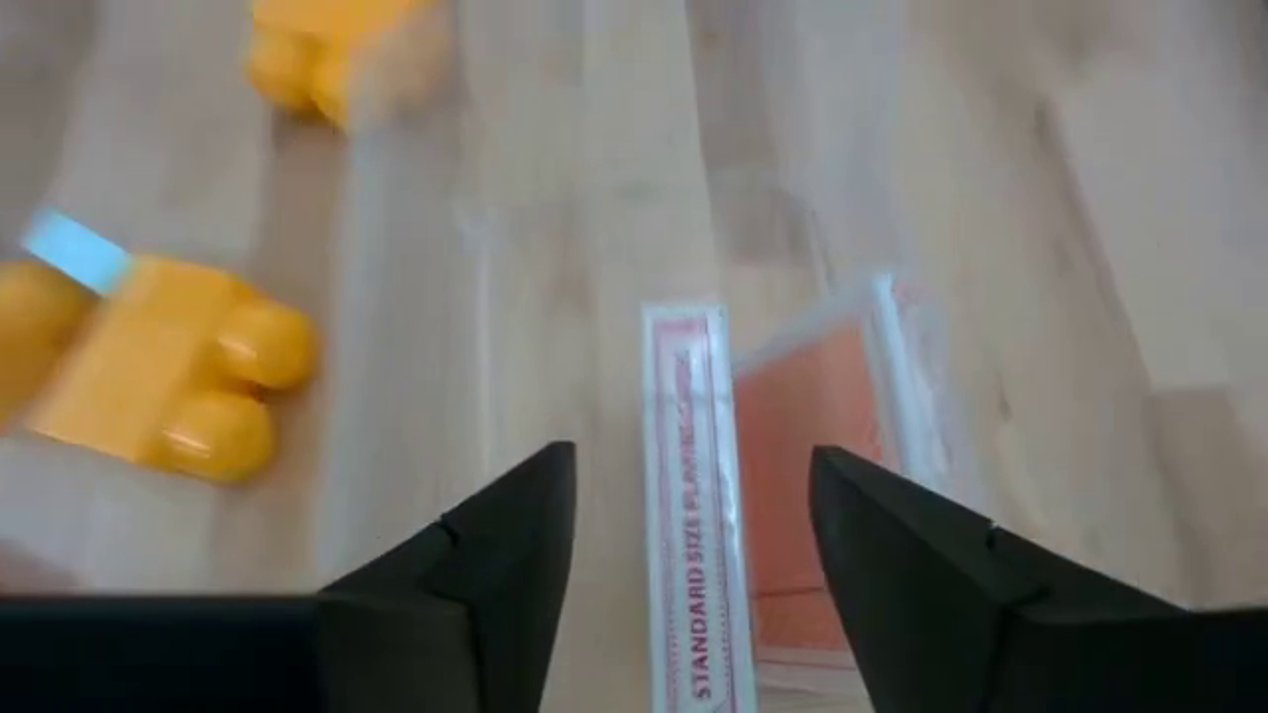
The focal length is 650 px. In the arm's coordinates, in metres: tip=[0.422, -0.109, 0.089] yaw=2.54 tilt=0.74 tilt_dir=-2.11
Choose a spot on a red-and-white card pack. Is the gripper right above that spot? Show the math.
Red-and-white card pack: pixel (690, 519)
Spot straight below the gripper: (691, 493)
Error right in the picture ≈ 0.000 m
Error up in the picture ≈ -0.005 m
Picture right, in the arm's axes = (cos(yaw), sin(yaw)) = (cos(2.54), sin(2.54)) = (-0.824, 0.566)
Picture up, in the arm's axes = (-sin(yaw), cos(yaw)) = (-0.566, -0.824)
Move = error right × picture right + error up × picture up = 0.000 × (-0.824, 0.566) + (-0.005) × (-0.566, -0.824) = (0.003, 0.004) m
Goal = tip + move = (0.422, -0.109) + (0.003, 0.004) = (0.425, -0.105) m
Length of the move = √(0.003² + 0.004²) = 0.005 m
Lined up (within 0.02 m)? 0.005 < 0.02, so yes
